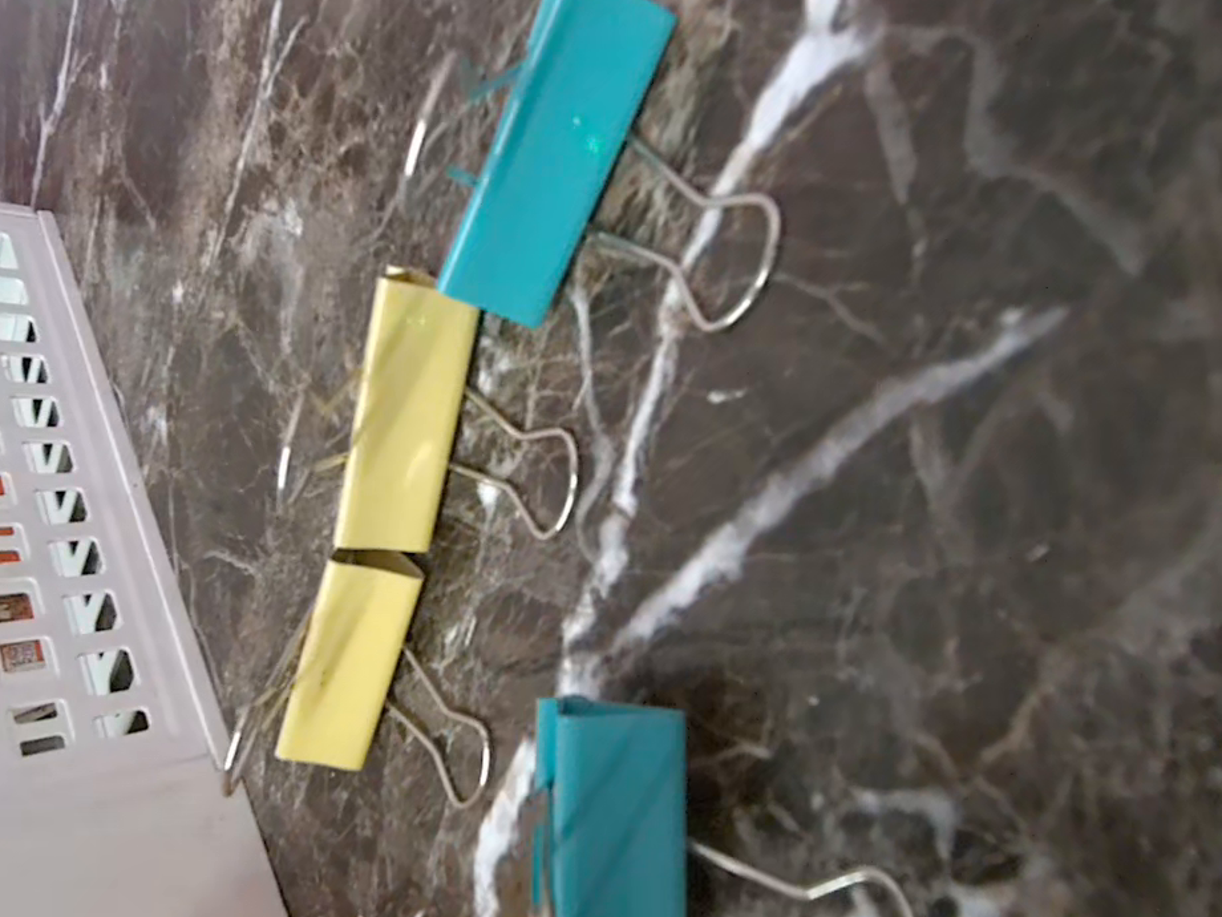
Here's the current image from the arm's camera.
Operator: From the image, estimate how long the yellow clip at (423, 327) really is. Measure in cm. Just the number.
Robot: 5.1
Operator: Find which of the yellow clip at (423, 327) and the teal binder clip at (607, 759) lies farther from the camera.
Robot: yellow clip
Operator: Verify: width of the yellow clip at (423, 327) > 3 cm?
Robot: No.
